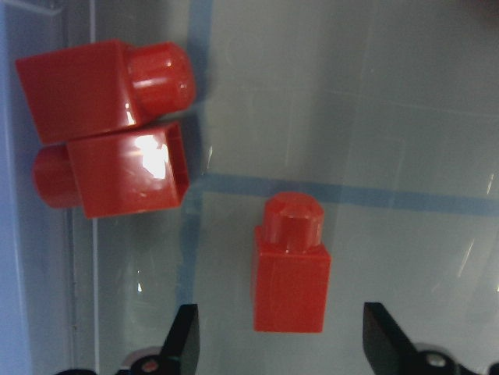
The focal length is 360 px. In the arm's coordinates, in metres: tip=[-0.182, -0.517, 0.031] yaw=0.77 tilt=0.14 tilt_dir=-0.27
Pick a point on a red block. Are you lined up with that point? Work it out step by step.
Red block: at (290, 269)
Spot straight below the gripper: (279, 318)
Error right in the picture: about 0.004 m
Error up in the picture: about 0.026 m
Picture right, in the arm's axes = (cos(yaw), sin(yaw)) = (cos(0.77), sin(0.77)) = (0.718, 0.696)
Picture up, in the arm's axes = (-sin(yaw), cos(yaw)) = (-0.696, 0.718)
Move = error right * picture right + error up * picture up = 0.004 * (0.718, 0.696) + 0.026 * (-0.696, 0.718) = (-0.015, 0.021) m
New position = tip + move = (-0.182, -0.517) + (-0.015, 0.021) = (-0.197, -0.496) m
Length of the move = sqrt((-0.015)^2 + 0.021^2) = 0.026 m
Lined up (within 0.02 m)? 0.026 >= 0.02, so no
